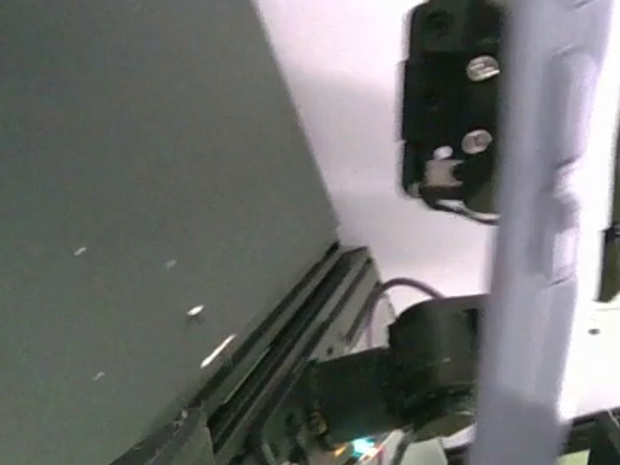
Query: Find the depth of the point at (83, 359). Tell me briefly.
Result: I'd estimate 32.3 cm.
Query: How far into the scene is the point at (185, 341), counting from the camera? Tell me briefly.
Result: About 40.3 cm.
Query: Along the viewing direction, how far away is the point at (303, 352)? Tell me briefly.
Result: Maybe 53.3 cm.
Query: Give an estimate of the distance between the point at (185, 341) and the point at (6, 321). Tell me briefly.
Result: Roughly 12.7 cm in a straight line.
